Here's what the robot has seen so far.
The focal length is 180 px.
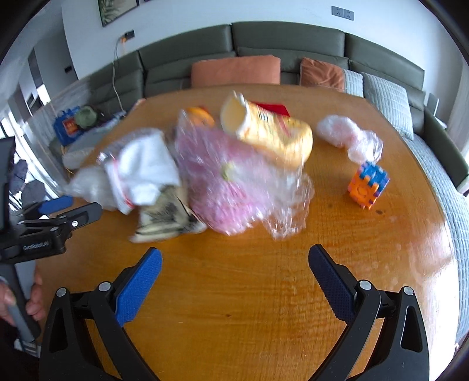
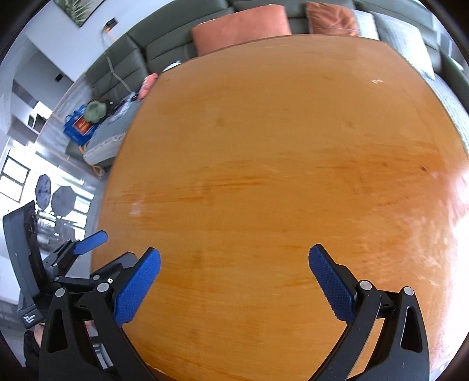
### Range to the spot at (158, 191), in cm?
27.0 cm

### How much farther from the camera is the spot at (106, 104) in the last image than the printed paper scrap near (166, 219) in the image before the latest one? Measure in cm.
101.3 cm

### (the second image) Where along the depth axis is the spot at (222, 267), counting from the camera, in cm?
19.5 cm

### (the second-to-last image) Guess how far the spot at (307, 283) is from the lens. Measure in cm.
13.4 cm

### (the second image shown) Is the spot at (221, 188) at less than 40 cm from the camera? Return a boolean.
True

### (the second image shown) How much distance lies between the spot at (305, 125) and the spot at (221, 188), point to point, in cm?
14.3 cm

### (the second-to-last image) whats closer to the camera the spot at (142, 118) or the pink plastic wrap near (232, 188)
The pink plastic wrap near (232, 188)

